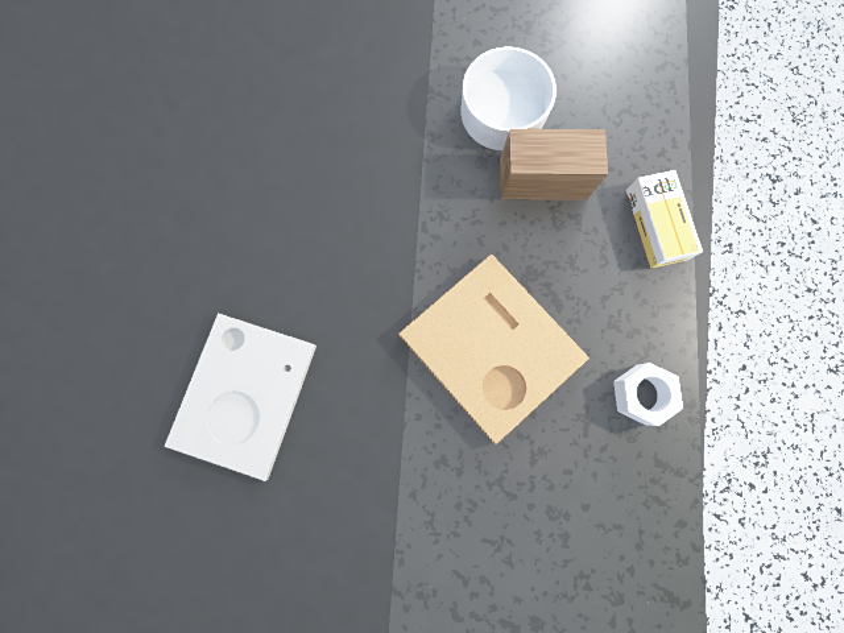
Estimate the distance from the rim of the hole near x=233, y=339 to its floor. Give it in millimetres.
6 mm.

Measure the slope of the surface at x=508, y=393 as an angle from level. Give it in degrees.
0 degrees.

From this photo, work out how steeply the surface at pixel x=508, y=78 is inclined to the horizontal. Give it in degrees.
1 degree.

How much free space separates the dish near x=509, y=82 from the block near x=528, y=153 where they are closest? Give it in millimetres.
6 mm.

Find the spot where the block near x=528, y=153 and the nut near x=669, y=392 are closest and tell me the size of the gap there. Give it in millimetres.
135 mm.

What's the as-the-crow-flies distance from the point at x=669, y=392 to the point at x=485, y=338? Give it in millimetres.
135 mm.

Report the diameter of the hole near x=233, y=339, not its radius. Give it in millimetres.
17 mm.

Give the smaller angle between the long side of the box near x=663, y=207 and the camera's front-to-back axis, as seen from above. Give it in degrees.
13 degrees.

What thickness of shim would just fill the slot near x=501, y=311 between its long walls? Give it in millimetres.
7 mm.

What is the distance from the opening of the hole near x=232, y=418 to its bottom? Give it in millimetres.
3 mm.

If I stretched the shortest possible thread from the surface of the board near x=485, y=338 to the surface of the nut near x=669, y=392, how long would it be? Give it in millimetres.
27 mm.

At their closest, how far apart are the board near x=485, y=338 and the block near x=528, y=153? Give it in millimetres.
51 mm.

